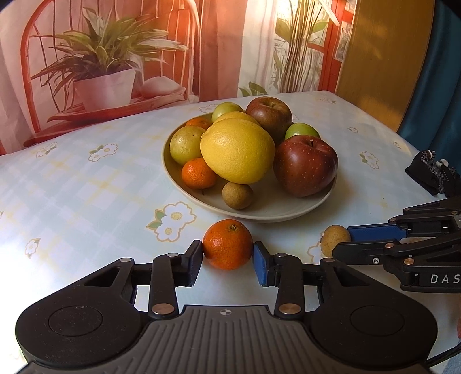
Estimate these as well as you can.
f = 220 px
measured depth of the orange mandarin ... 13.9 centimetres
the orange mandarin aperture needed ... 3.5 centimetres
